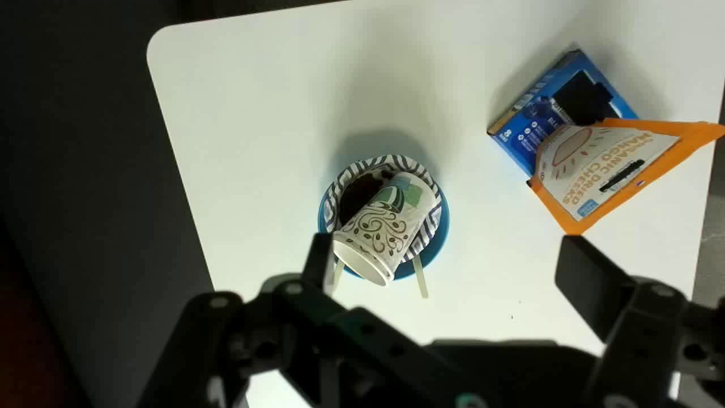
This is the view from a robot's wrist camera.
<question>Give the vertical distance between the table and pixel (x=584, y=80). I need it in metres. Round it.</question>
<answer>0.04</answer>
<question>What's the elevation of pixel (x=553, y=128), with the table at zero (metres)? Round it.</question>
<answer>0.04</answer>
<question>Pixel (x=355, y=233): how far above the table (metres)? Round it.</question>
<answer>0.16</answer>
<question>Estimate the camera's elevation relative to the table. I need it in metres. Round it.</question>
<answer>0.58</answer>
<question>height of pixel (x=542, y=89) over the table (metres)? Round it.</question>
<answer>0.04</answer>
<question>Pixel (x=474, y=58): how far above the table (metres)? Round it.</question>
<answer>0.00</answer>
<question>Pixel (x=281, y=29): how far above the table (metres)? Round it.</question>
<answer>0.00</answer>
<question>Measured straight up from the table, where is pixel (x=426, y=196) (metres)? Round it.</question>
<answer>0.11</answer>
